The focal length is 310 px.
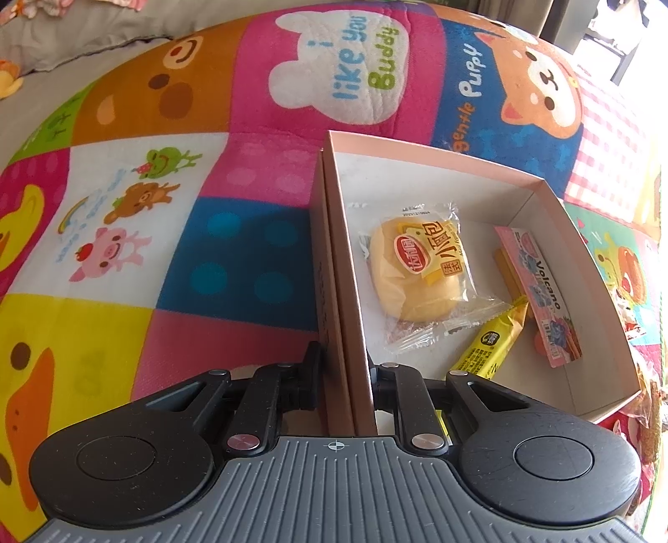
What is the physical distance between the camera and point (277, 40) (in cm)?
22.9

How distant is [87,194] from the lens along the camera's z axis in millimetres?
234

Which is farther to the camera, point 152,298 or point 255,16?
point 255,16

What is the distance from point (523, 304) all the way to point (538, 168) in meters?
0.209

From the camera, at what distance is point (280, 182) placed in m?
0.236

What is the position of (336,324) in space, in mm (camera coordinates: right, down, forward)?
(1, 19, 122)

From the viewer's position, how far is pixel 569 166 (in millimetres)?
286

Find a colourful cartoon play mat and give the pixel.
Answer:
(146, 208)

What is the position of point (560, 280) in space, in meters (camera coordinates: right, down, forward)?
(0.173, 0.003, 0.193)

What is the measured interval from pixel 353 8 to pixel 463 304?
1.021 ft

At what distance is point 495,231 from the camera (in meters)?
0.237

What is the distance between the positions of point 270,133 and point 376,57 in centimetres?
12.6

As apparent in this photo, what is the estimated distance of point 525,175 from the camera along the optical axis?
0.660ft

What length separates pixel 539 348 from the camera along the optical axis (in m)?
0.182

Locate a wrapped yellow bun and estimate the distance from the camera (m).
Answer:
[417, 267], 0.177 m

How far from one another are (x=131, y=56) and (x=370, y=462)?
96.2 cm

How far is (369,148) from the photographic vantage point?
18.5cm

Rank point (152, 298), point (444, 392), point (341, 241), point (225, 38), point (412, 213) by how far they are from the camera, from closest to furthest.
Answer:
1. point (444, 392)
2. point (341, 241)
3. point (152, 298)
4. point (412, 213)
5. point (225, 38)

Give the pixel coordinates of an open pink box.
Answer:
[417, 166]

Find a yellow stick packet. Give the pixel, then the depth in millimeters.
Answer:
(491,341), 165 millimeters
